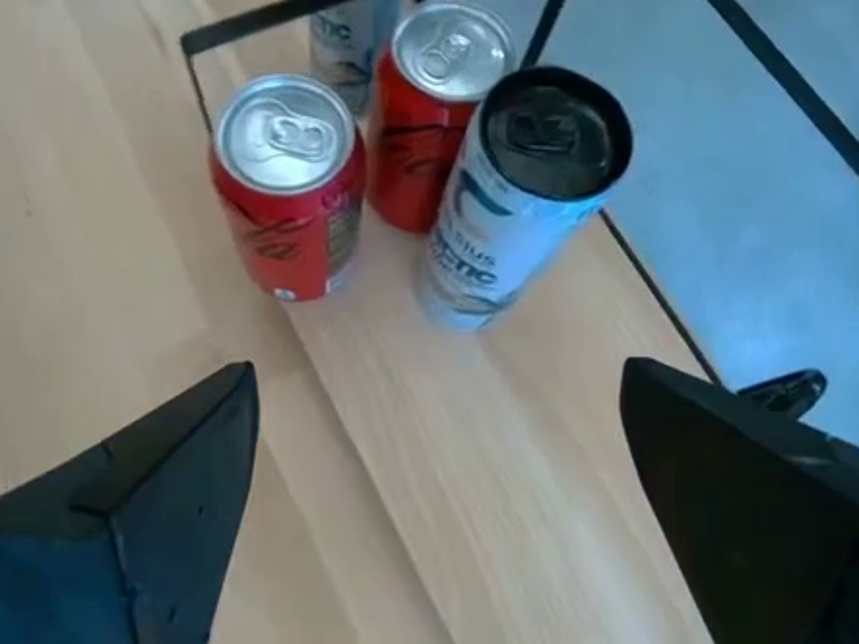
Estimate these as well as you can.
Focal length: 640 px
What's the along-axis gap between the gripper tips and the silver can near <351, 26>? 30.5 centimetres forward.
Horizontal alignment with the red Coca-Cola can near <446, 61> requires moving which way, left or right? Should be right.
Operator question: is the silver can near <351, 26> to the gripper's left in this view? Yes.
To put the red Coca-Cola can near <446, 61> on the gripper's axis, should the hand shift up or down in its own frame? It's up in the gripper's frame.
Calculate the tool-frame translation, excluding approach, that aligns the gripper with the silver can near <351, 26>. Move the gripper 2.8 centimetres left and 7.2 centimetres up.
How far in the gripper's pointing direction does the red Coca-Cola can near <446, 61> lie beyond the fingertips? Roughly 19.1 centimetres.
